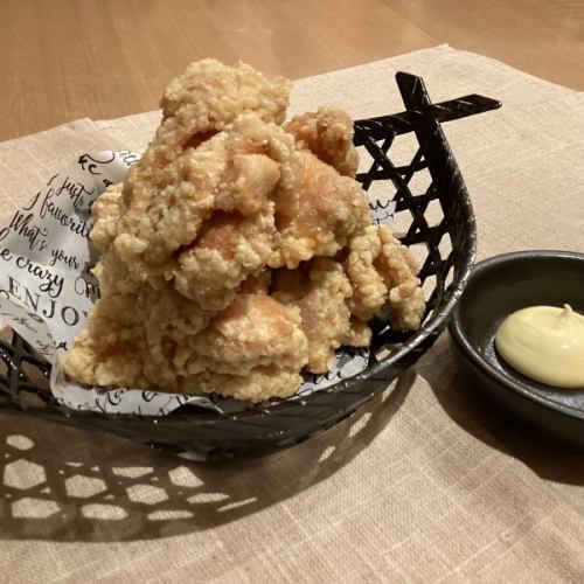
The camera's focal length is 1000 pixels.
How far from the point at [61, 182] is the pile of karaage at [237, 249]?
[A] 5.8 inches [B] 2.8 inches [C] 1.4 inches [D] 0.7 inches
-> A
What's the spatial distance between the point at [275, 393] and the point at [244, 467]?
[A] 2.1 inches [B] 1.5 inches [C] 3.0 inches
-> A
What distance separates the point at [61, 182] from the camera?
[A] 19.7 inches [B] 4.9 inches [C] 9.9 inches
-> A
